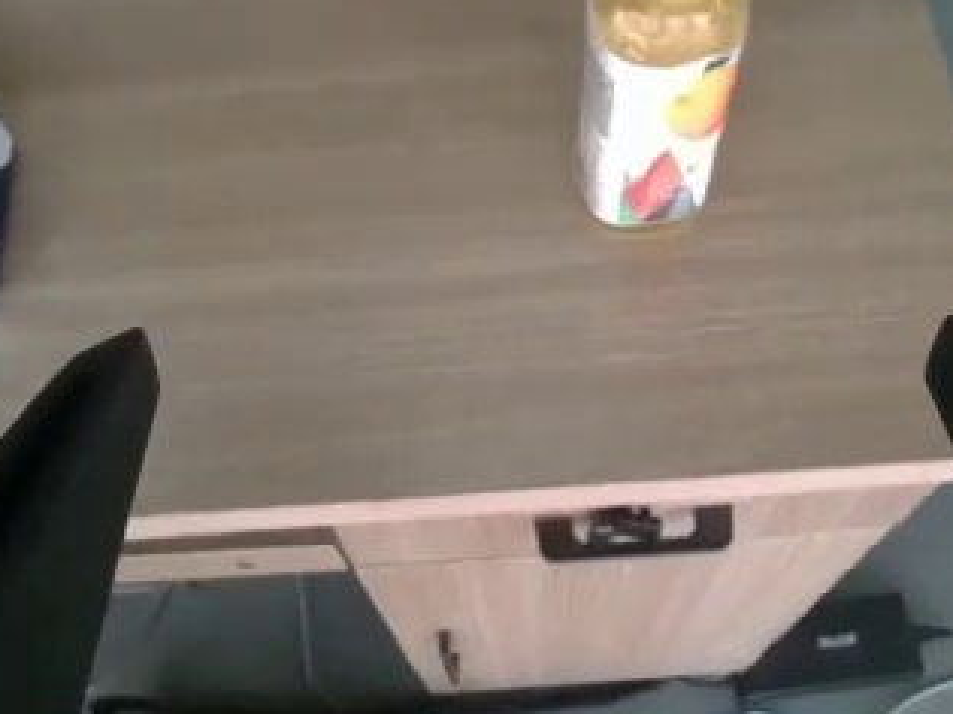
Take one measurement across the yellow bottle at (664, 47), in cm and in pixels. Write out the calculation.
Real size ≈ 6.5 cm
Endpoints: (589, 43), (743, 52)
Size in pixels = sqrt((743 - 589)^2 + (52 - 43)^2) = 154 px
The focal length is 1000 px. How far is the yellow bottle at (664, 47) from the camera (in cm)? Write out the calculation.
Distance = focal length * real size / size in pixels = 1000 * 6.5 / 154 = 42.2 cm
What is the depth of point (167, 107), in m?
0.564
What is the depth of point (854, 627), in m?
1.128
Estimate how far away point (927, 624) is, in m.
1.151
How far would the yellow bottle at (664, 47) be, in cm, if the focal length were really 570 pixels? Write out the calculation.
Distance = focal length * real size / size in pixels = 570 * 6.5 / 154 = 24.1 cm
